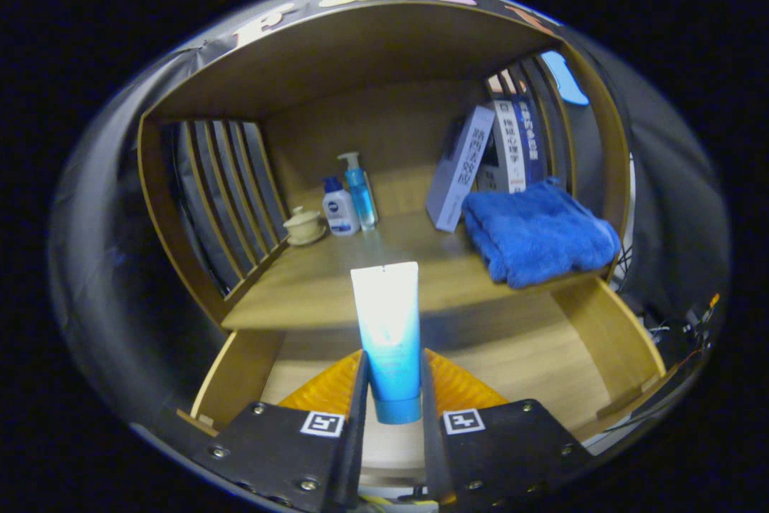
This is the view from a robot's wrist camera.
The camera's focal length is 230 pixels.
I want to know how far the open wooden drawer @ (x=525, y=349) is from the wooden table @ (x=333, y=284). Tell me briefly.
About 29.7 cm apart.

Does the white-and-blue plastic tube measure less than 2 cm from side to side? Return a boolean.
False

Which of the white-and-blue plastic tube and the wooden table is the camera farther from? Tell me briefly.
The wooden table is the farther one.

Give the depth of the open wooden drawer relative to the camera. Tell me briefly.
It's roughly 28.2 cm from the lens.

